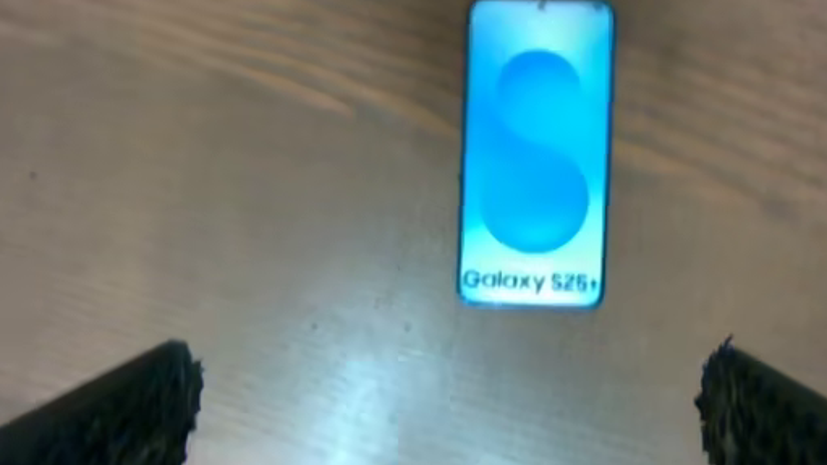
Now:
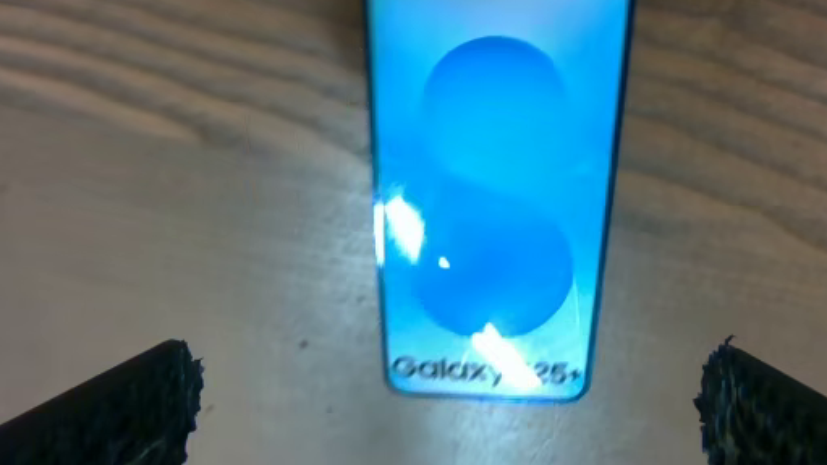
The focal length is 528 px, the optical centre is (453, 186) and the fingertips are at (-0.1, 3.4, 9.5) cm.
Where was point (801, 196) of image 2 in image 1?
[725, 158]
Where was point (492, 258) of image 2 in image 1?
[536, 193]
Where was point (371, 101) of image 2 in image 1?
[465, 89]
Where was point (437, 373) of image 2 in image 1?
[495, 283]
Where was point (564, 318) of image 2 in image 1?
[582, 238]
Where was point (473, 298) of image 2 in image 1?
[523, 222]
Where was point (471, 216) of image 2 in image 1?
[524, 164]
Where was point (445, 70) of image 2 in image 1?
[511, 69]
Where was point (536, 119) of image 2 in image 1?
[563, 99]
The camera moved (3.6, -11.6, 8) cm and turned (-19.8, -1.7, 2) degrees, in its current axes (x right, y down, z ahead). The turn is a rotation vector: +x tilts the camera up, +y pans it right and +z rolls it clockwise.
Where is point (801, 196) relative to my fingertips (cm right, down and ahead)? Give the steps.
Match in image 1: (725, 158)
Lens distortion: small
Without the rotation = (725, 158) rotated by (19.8, 1.7, -2) degrees = (766, -50)
Disparity in y = -50 - 196 = -246 px
Pixels from centre = -50 - 186 = -236 px
Depth = (focal length · move down - pixels from centre · move ahead) / disparity = (528 · (-11.6) - (-236) · 8) / (-246) = (-6124.8 - (-1888)) / (-246) = -4236.8 / (-246) = 17.2 cm
Right of the camera ≈ 11.5 cm
Down from the camera ≈ 0.3 cm
From the fingertips = (right, down, depth) - fingertips = (11.5, 0.3, 17.2) - (-0.1, 3.4, 9.5) = (11.6, -3.1, 7.7) cm
Between the fingers? no
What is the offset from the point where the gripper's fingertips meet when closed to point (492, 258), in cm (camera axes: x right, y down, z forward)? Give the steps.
Match in image 1: (536, 193)
Lens distortion: small
Without the rotation = (536, 193) rotated by (19.8, 1.7, -2) degrees = (555, 0)
Disparity in y = 0 - 258 = -258 px
Pixels from centre = 0 - 186 = -186 px
Depth = (focal length · move down - pixels from centre · move ahead) / disparity = (528 · (-11.6) - (-186) · 8) / (-258) = (-6124.8 - (-1488)) / (-258) = -4636.8 / (-258) = 18.0 cm
Right of the camera = (x - centre x) · depth / focal length = (492 - 453) · 18.0 / 528 = 1.3 cm
Down from the camera = (y - centre y) · depth / focal length = (258 - 186) · 18.0 / 528 = 2.5 cm
From the fingertips = (right, down, depth) - fingertips = (1.3, 2.5, 18.0) - (-0.1, 3.4, 9.5) = (1.4, -0.9, 8.5) cm
Between the fingers? no
